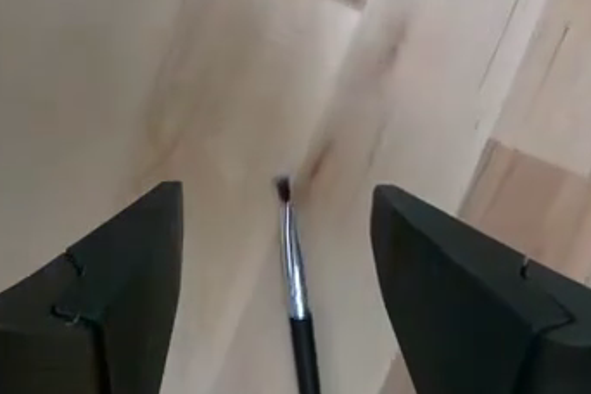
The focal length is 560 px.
the paintbrush at x=292, y=310 target offset from the gripper tips	0.7 cm to the right; 4.3 cm down; 2.7 cm forward
